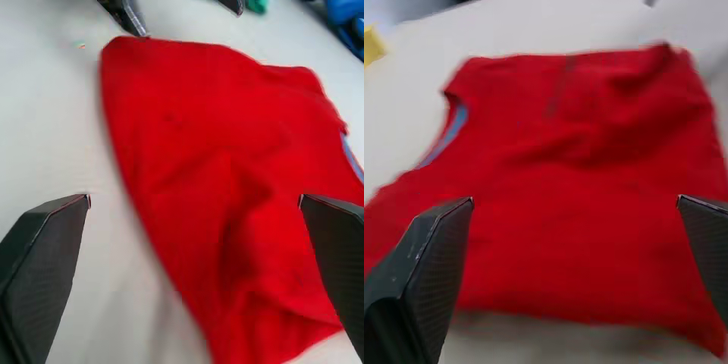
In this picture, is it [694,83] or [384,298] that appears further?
[694,83]

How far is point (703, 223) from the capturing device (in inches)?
3.37

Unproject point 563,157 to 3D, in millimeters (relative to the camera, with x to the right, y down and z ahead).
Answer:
(11, -16, 190)

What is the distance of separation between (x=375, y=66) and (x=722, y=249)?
0.715 metres

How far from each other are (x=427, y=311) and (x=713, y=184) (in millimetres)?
135

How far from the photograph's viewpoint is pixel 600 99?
0.682 feet

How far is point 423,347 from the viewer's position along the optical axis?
6.1 cm

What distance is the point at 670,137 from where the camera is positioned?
182mm

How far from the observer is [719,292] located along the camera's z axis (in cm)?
7.8

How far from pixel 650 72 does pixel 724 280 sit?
0.188 meters

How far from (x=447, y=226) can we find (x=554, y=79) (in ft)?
0.707

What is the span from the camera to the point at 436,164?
22.8 centimetres

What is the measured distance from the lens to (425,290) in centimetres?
6.2

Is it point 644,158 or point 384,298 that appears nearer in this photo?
point 384,298

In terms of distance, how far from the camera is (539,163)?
19.2 cm

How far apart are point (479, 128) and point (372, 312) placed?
0.691 feet

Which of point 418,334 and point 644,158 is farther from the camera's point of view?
point 644,158

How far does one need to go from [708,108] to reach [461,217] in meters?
0.178

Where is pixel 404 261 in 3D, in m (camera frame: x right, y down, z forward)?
(-0.029, 0.016, 0.061)

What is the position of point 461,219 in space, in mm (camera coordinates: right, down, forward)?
(-25, 11, 86)

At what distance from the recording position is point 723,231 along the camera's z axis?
76 mm
